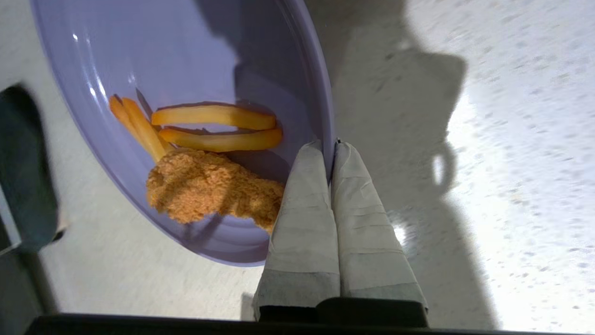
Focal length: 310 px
(1) Depth-wise, the spot at pixel <162, 78> or the spot at pixel <62, 302>: which comes first?
Solution: The spot at pixel <162, 78>.
(2) Depth-wise, the spot at pixel <240, 13> or the spot at pixel <69, 93>: which comes first?
Solution: The spot at pixel <240, 13>.
(3) how far away is the spot at pixel <520, 143> from the camera in this shot
Measure in centimetres. Round it.
Solution: 17 cm.
(4) Depth to the spot at pixel <579, 202>, please. Measure in centimetres. Round it.
Solution: 17 cm.
